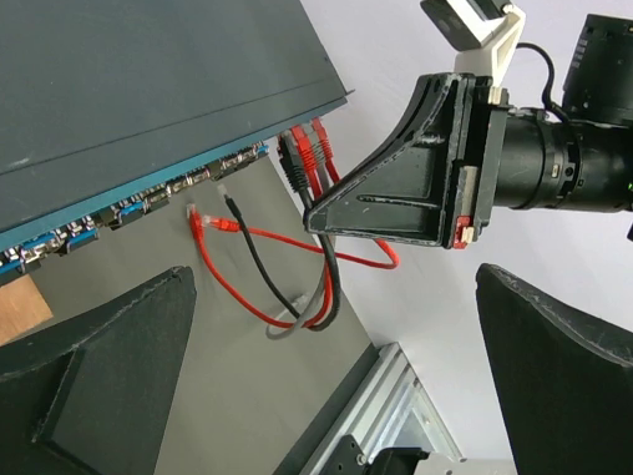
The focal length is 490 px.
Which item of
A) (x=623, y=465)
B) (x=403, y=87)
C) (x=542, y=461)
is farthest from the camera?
(x=403, y=87)

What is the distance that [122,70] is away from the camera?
0.19 m

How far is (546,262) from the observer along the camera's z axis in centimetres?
67.6

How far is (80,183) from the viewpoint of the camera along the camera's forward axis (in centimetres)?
16.3

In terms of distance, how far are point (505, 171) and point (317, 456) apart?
46.8 cm

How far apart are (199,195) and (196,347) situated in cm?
19.2

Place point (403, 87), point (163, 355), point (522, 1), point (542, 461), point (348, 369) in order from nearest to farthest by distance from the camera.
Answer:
1. point (542, 461)
2. point (163, 355)
3. point (522, 1)
4. point (403, 87)
5. point (348, 369)

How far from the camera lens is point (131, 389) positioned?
10.8cm

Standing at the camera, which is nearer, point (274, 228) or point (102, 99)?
point (102, 99)

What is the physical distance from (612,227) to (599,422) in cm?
64.2

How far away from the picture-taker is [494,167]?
27.0cm

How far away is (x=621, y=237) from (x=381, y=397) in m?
0.41

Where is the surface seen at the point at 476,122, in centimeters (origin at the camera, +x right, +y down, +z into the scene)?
(9.0, -6.5, 26.9)

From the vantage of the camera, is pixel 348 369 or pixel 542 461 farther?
pixel 348 369

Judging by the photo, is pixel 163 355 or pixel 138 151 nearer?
pixel 163 355

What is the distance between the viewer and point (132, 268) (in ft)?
1.69

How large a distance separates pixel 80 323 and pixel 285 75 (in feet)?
0.77

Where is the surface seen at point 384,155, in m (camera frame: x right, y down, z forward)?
(0.041, -0.049, 0.289)

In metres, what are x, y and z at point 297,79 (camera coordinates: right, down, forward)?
(-0.012, -0.102, 0.311)

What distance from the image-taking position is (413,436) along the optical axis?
2.560 feet

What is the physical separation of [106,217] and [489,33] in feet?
0.75

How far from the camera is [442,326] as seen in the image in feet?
2.60

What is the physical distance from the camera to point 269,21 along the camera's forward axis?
30.3 centimetres
